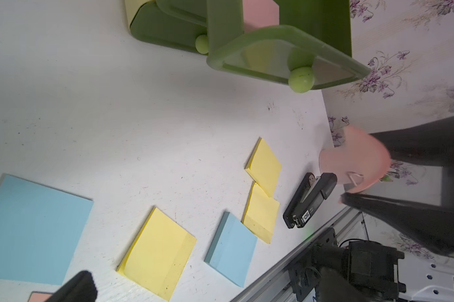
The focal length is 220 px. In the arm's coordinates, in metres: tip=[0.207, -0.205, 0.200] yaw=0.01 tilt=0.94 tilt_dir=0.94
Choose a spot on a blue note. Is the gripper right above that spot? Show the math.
Blue note: at (22, 244)
Going straight down, the gripper lands at: (100, 240)
Offset right in the picture: about -0.065 m
Offset up in the picture: about 0.002 m
Picture right, in the arm's axes = (cos(yaw), sin(yaw)) = (cos(0.01), sin(0.01)) = (1.000, 0.010)
Picture up, in the arm's axes = (-sin(yaw), cos(yaw)) = (-0.010, 1.000)
Move = offset right * picture right + offset up * picture up = -0.065 * (1.000, 0.010) + 0.002 * (-0.010, 1.000) = (-0.065, 0.001) m
Goal = tip + move = (0.207, -0.205) + (-0.065, 0.001) = (0.142, -0.204) m
Length of the move = sqrt((-0.065)^2 + 0.001^2) = 0.065 m
Lined up (within 0.02 m)? 0.065 >= 0.02, so no
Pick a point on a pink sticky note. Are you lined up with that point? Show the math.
Pink sticky note: at (38, 296)
Going straight down, the gripper lands at: (100, 240)
Offset right in the picture: about -0.047 m
Offset up in the picture: about -0.042 m
Picture right, in the arm's axes = (cos(yaw), sin(yaw)) = (cos(0.01), sin(0.01)) = (1.000, 0.010)
Picture up, in the arm's axes = (-sin(yaw), cos(yaw)) = (-0.010, 1.000)
Move = offset right * picture right + offset up * picture up = -0.047 * (1.000, 0.010) + (-0.042) * (-0.010, 1.000) = (-0.047, -0.042) m
Goal = tip + move = (0.207, -0.205) + (-0.047, -0.042) = (0.160, -0.247) m
Length of the move = sqrt((-0.047)^2 + (-0.042)^2) = 0.063 m
Lined up (within 0.02 m)? 0.063 >= 0.02, so no
